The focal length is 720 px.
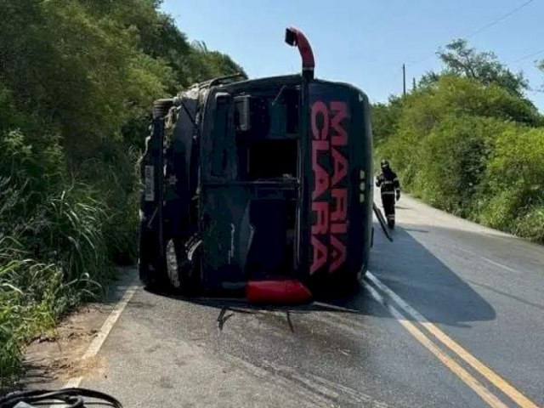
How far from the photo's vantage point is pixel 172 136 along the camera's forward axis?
29.8 feet

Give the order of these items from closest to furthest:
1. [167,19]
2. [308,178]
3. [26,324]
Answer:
1. [26,324]
2. [308,178]
3. [167,19]

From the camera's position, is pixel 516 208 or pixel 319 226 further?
pixel 516 208

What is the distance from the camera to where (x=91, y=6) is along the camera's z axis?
54.3 feet

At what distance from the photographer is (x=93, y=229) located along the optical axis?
31.7 ft

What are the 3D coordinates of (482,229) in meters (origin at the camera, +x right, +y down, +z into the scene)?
(6.49, 0.77, 22.11)

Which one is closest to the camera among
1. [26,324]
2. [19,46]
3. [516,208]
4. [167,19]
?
[26,324]

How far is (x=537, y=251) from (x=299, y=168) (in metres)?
10.4

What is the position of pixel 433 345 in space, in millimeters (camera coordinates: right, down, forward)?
(1539, 1345, 6809)

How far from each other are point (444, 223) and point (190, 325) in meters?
16.0

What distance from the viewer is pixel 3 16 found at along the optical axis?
1215 cm

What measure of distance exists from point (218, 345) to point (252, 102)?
123 inches

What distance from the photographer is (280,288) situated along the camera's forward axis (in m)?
8.58

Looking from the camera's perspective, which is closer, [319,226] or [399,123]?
[319,226]

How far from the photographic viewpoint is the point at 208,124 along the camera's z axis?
28.0 ft

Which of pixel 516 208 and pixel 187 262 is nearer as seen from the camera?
pixel 187 262

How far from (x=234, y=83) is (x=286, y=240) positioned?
2.00 m

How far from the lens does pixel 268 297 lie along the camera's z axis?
8547 mm

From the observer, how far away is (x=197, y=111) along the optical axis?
8.77 meters

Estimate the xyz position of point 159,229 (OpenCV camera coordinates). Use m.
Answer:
(-1.45, 0.33, 9.20)

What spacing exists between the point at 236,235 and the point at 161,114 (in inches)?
84.0

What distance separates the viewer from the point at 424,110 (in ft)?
157

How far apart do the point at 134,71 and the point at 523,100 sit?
116ft
